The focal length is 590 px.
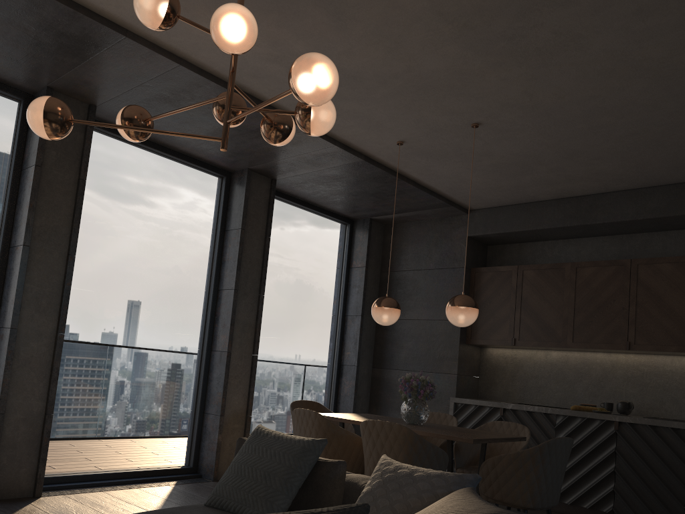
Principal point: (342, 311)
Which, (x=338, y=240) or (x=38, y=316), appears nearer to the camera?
(x=38, y=316)

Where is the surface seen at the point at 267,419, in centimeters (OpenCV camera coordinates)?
(-80, 117, 636)

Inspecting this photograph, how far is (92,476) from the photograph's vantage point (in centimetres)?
488

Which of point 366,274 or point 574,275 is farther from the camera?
point 366,274

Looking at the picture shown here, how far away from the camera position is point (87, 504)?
13.9 feet

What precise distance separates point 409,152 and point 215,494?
3.41 m

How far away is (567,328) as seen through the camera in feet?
19.3

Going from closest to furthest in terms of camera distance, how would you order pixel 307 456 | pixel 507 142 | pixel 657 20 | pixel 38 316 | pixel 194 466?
pixel 307 456, pixel 657 20, pixel 38 316, pixel 507 142, pixel 194 466

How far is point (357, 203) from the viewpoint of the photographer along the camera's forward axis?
6.65m

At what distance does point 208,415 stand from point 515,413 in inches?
119

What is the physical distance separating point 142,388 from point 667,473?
4568 millimetres

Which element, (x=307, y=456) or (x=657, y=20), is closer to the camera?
(x=307, y=456)

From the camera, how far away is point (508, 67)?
3.63 metres

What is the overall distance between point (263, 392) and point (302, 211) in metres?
2.09

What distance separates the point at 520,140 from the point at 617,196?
1.54 metres

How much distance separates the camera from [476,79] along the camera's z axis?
150 inches

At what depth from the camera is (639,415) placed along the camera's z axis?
5.66 metres

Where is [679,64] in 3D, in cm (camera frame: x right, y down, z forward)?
(196, -143, 344)

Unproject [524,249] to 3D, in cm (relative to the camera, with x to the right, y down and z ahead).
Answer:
(206, -69, 668)

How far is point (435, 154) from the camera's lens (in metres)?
5.14

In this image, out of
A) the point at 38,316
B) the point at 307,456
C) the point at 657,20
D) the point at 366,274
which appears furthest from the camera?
the point at 366,274

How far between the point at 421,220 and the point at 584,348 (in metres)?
2.43

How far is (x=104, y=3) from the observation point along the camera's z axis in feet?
11.0
